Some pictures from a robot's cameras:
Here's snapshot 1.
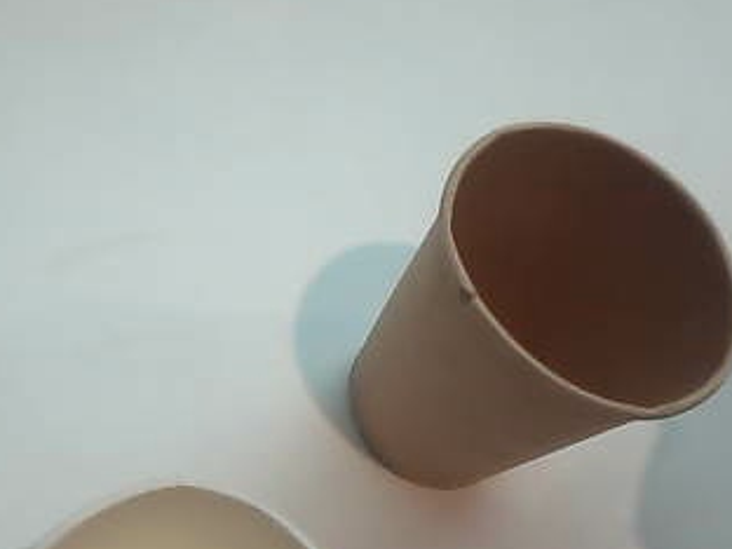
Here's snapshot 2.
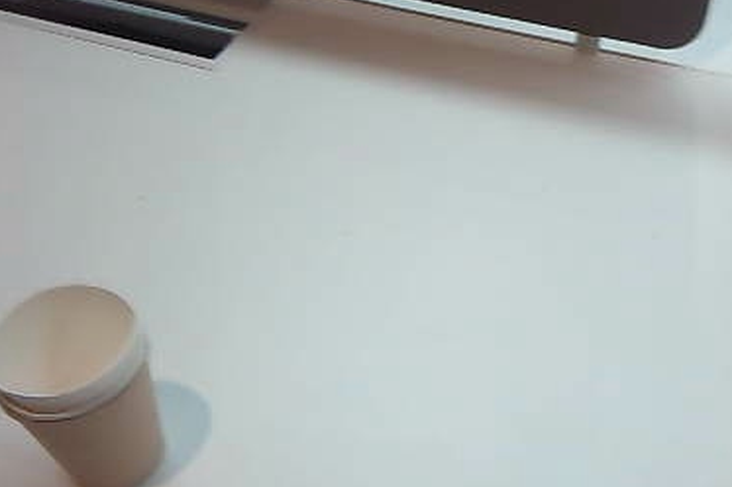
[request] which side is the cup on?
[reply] Left
